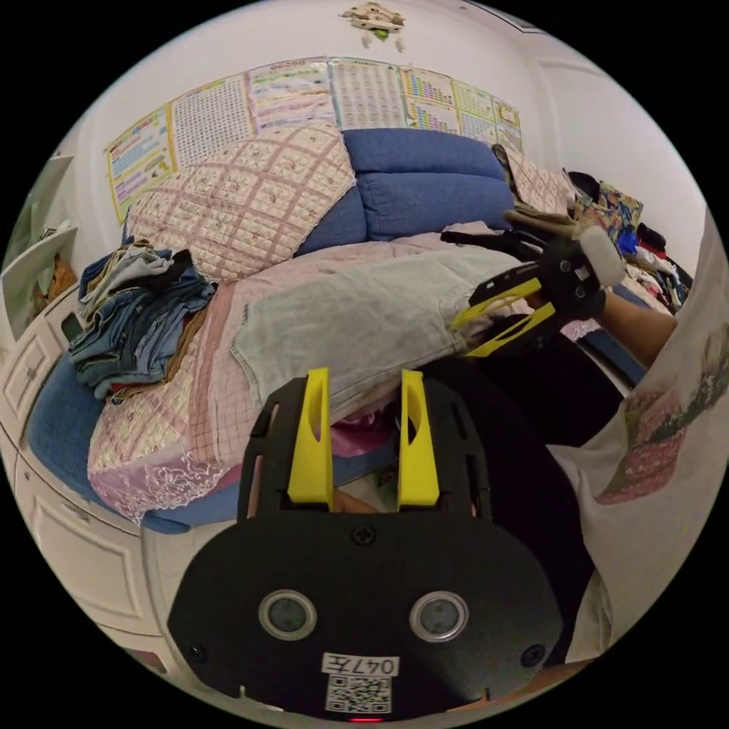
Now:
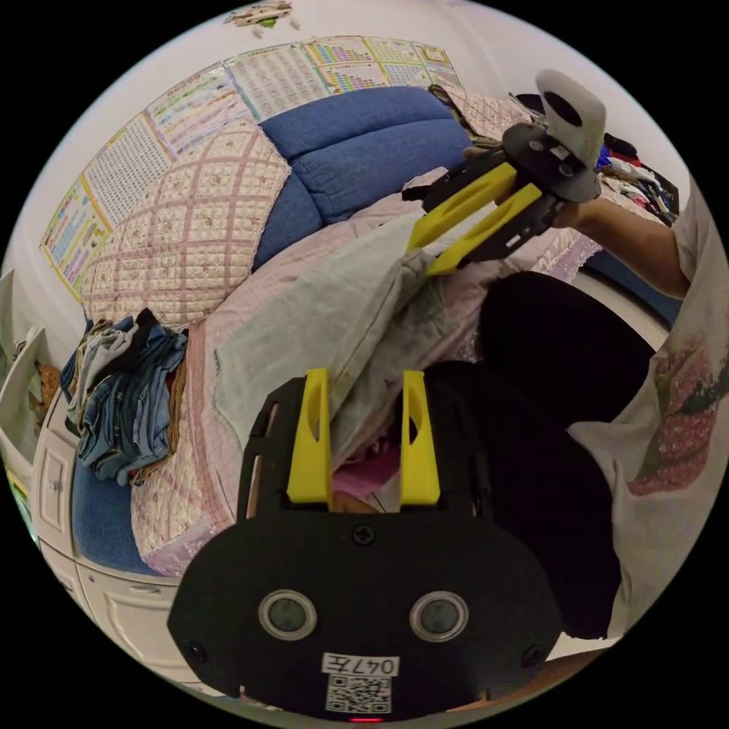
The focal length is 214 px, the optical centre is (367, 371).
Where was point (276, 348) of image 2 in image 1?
[307, 316]
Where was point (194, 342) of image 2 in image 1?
[220, 296]
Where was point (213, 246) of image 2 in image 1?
[269, 221]
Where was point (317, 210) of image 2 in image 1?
[365, 225]
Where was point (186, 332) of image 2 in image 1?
[215, 285]
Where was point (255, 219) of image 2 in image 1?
[313, 213]
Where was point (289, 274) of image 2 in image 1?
[329, 268]
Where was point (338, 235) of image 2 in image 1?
[378, 250]
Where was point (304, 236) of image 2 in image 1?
[348, 243]
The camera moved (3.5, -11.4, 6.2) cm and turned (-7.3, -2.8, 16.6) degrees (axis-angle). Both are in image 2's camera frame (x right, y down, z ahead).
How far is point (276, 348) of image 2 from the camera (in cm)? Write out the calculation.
In image 1: (307, 316)
Lens distortion: small
With the camera's turn undone = (307, 316) rotated by (7.3, 2.8, -16.6) degrees = (299, 306)
Disparity in y = 306 - 348 = -42 px
Pixels from centre = 306 - 371 = -65 px
Depth = (focal length * move down - pixels from centre * move ahead) / disparity = (214 * (-11.4) - (-65) * 6.2) / (-42) = (-2439.6 - (-403)) / (-42) = -2036.6 / (-42) = 48.5 cm
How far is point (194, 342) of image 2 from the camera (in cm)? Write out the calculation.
In image 1: (220, 296)
Lens distortion: too large to triangulate
Estimated depth: about 72.4 cm
